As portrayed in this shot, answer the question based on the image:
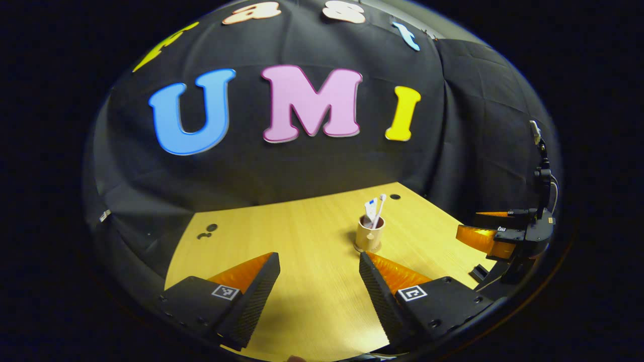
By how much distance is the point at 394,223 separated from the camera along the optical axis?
555 mm

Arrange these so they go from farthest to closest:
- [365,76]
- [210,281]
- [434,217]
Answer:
[434,217], [365,76], [210,281]

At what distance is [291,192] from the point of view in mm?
662

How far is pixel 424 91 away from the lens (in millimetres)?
547

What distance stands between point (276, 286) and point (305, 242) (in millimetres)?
196

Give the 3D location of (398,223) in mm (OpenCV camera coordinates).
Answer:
(297, 170, 552)

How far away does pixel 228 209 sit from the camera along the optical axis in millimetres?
637

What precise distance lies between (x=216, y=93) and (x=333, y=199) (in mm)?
682

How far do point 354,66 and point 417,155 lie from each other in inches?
23.80

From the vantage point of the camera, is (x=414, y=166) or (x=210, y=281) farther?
(x=414, y=166)

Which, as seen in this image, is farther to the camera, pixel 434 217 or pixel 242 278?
pixel 434 217

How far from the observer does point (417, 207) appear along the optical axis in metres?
0.653

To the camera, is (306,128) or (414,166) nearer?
(306,128)

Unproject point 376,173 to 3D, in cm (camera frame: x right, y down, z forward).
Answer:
(26.4, -6.5, 73.7)

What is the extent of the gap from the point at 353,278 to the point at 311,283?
11.0cm

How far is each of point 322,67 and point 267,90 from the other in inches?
8.00

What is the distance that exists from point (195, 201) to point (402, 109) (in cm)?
100.1

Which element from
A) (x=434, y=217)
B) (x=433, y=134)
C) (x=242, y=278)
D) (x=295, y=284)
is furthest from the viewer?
(x=433, y=134)

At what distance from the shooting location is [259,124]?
45.8 cm

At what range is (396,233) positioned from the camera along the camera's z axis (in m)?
0.502

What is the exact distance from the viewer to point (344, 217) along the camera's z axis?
0.608 m

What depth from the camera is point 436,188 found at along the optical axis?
32.12 inches

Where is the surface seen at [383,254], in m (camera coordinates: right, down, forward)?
(0.186, 0.235, 0.416)
